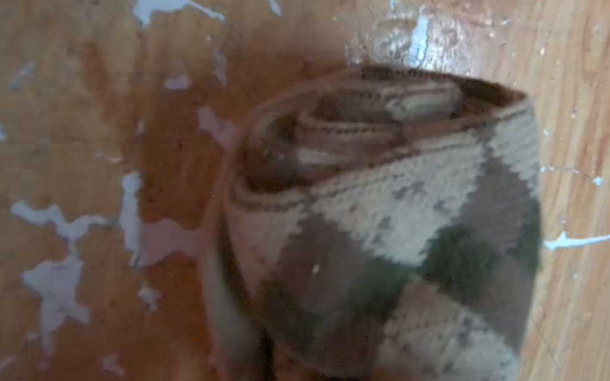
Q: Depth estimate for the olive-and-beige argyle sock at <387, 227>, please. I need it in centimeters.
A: Approx. 6.4 centimeters
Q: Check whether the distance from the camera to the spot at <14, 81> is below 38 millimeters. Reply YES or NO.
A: NO
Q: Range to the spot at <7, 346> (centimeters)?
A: Approx. 10.7 centimeters
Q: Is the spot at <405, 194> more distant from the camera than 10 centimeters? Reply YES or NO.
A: NO
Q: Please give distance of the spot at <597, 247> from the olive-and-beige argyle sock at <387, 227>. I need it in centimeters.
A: Approx. 11.9 centimeters
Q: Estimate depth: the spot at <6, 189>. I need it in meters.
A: Approx. 0.097 meters
